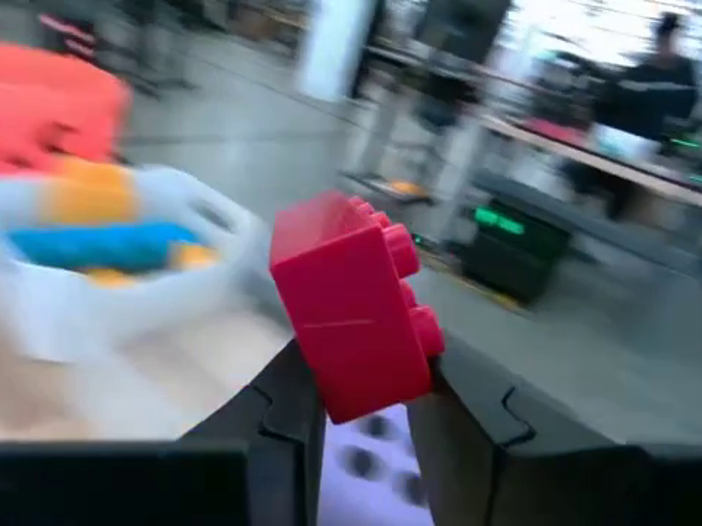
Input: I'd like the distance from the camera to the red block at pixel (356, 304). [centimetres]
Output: 8.0 centimeters
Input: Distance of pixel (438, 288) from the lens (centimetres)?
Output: 261.3 centimeters
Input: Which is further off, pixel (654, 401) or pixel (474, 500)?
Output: Pixel (654, 401)
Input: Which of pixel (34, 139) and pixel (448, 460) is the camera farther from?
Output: Pixel (34, 139)
